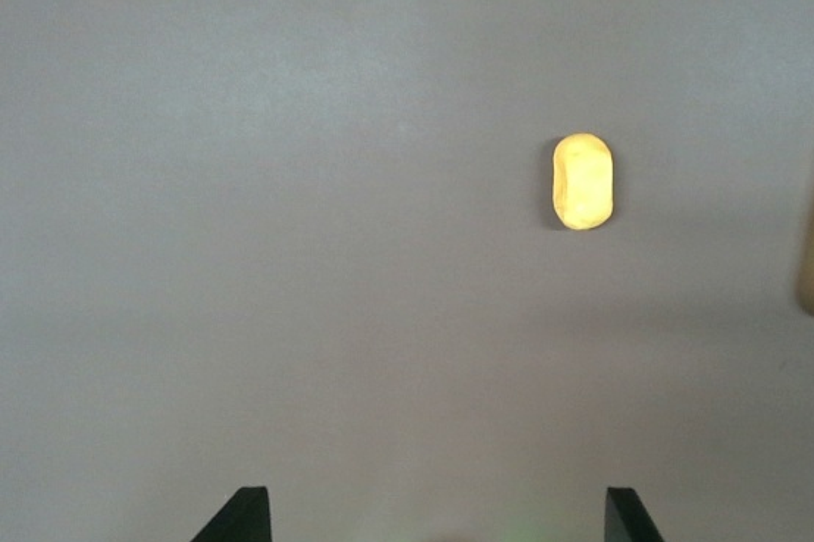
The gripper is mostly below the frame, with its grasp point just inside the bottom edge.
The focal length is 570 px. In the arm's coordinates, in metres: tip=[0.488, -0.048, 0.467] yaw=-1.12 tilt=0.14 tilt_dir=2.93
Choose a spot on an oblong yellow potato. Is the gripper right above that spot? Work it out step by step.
Oblong yellow potato: pixel (582, 185)
Going straight down, the gripper lands at: (503, 281)
Error right in the image ≈ 0.079 m
Error up in the image ≈ 0.099 m
Image right, in the arm's axes = (cos(yaw), sin(yaw)) = (cos(-1.12), sin(-1.12)) = (0.436, -0.900)
Image up, in the arm's axes = (-sin(yaw), cos(yaw)) = (0.900, 0.436)
Move = error right · image right + error up · image up = 0.079 · (0.436, -0.900) + 0.099 · (0.900, 0.436) = (0.124, -0.028) m
Target = tip + move = (0.488, -0.048) + (0.124, -0.028) = (0.612, -0.076) m
Distance to move = √(0.124² + (-0.028)²) = 0.127 m
Lined up (within 0.02 m)? 0.127 ≥ 0.02, so no
